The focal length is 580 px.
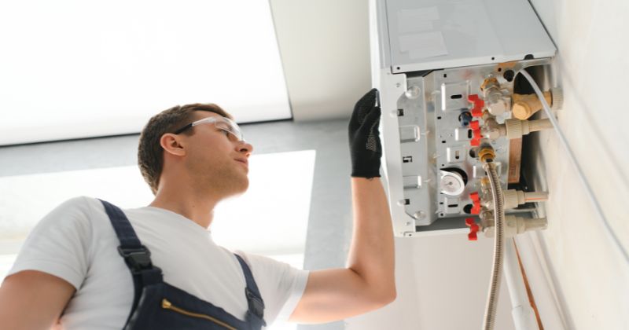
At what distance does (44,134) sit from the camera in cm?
311

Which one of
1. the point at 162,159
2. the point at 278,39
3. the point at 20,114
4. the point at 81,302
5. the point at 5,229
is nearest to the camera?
the point at 81,302

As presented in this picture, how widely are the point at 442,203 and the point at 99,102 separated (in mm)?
2047

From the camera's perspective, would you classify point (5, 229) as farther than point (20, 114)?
Yes

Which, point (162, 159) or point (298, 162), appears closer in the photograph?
point (162, 159)

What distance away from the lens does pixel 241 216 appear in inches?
132

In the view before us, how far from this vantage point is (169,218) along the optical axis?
4.66 feet

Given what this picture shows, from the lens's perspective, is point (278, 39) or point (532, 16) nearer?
point (532, 16)

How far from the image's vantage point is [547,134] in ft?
4.16

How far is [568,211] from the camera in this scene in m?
1.18

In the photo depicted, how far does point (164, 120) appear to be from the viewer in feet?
5.63

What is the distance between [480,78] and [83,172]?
2.29m

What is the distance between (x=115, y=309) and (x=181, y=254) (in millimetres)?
199

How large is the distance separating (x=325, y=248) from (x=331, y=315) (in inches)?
26.6

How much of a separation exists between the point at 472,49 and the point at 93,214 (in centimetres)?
88

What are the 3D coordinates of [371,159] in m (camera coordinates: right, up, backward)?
(0.15, 0.02, -1.53)

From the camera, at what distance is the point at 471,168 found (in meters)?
1.36

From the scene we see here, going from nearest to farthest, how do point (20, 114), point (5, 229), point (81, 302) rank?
point (81, 302) → point (20, 114) → point (5, 229)

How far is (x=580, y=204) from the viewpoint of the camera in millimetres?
1104

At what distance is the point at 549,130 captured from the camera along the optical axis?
4.09 ft

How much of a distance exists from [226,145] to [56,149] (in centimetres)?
184

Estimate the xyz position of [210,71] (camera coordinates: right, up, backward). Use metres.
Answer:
(-0.49, 0.44, -2.71)

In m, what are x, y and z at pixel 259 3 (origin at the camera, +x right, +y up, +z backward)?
(-0.23, 0.67, -2.39)
